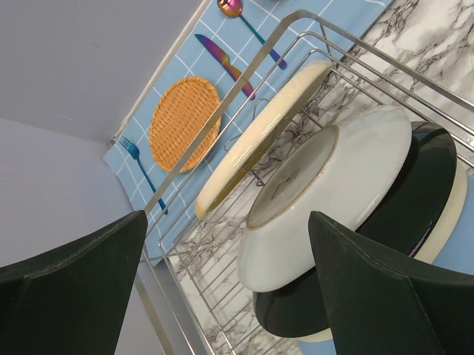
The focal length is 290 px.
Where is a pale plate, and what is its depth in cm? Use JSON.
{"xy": [343, 170], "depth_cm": 20.8}
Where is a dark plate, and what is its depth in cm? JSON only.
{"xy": [290, 310], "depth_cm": 20.4}
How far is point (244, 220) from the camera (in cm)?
44.6
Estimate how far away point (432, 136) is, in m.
0.20
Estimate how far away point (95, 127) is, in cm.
67.8
